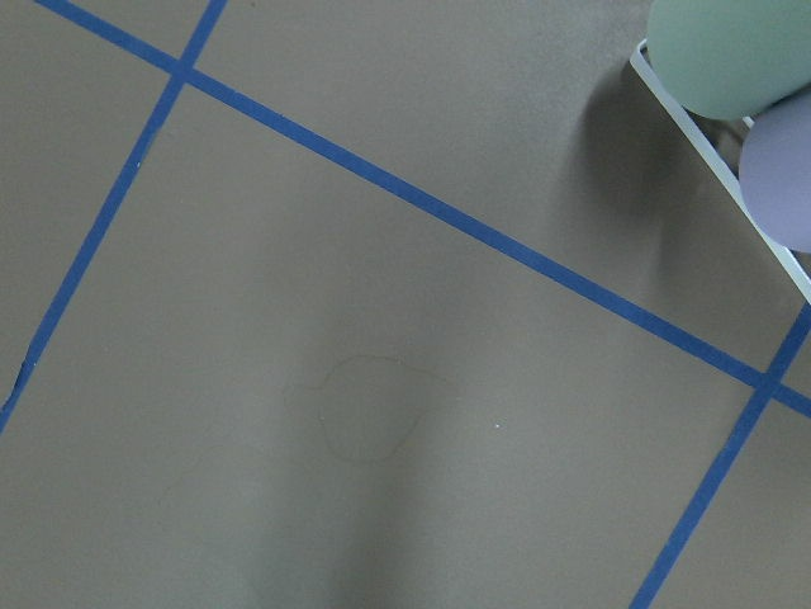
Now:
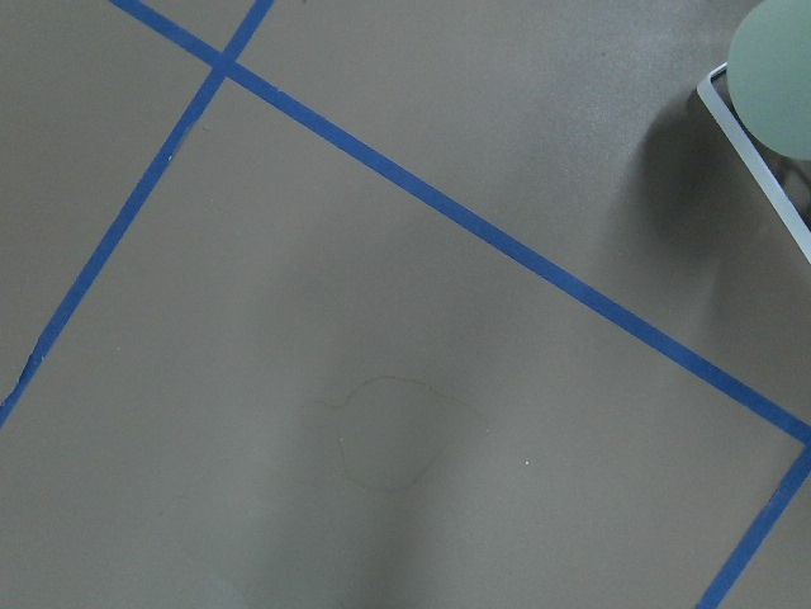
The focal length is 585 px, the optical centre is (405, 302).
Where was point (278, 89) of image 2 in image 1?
[235, 91]
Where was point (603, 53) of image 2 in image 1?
[540, 33]
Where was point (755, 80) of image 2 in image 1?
[673, 49]
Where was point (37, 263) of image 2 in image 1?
[21, 274]
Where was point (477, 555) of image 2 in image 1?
[456, 515]
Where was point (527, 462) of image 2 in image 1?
[497, 425]
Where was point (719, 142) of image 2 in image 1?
[655, 110]
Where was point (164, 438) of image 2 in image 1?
[155, 430]
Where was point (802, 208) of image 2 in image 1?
[735, 165]
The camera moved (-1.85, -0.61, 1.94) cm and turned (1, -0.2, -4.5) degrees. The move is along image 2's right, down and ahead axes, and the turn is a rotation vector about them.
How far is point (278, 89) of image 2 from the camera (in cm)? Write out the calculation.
In image 1: (235, 91)
Lens distortion: small
With the camera's turn undone = (235, 91) rotated by (-1, 0.2, 4.5) degrees = (255, 90)
Parallax in x = 255 − 278 = -23 px
Pixels from centre = 255 − 405 = -150 px
Depth = (focal length × move right − pixels from centre × move ahead) / parallax = (585 × (-1.85) − (-150) × 1.94) / (-23) = (-1082.25 − (-291)) / (-23) = -791.25 / (-23) = 34.4 cm
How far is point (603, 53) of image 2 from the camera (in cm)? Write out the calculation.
In image 1: (540, 33)
Lens distortion: small
With the camera's turn undone = (540, 33) rotated by (-1, 0.2, 4.5) degrees = (561, 56)
Parallax in x = 561 − 603 = -42 px
Pixels from centre = 561 − 405 = 156 px
Depth = (focal length × move right − pixels from centre × move ahead) / parallax = (585 × (-1.85) − 156 × 1.94) / (-42) = (-1082.25 − 302.64) / (-42) = -1384.89 / (-42) = 33.0 cm
